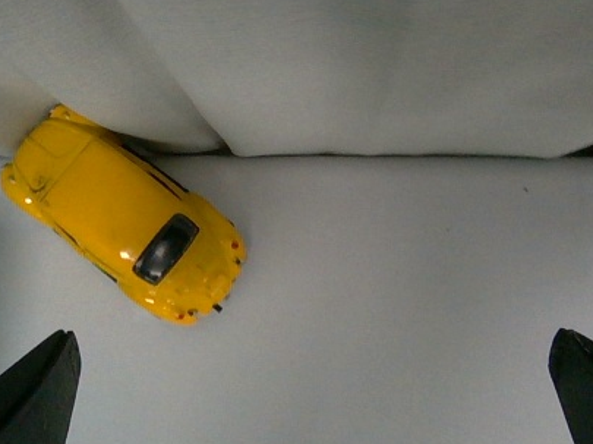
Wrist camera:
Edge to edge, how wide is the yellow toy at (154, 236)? 42 millimeters
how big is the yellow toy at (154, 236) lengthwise 97 millimeters
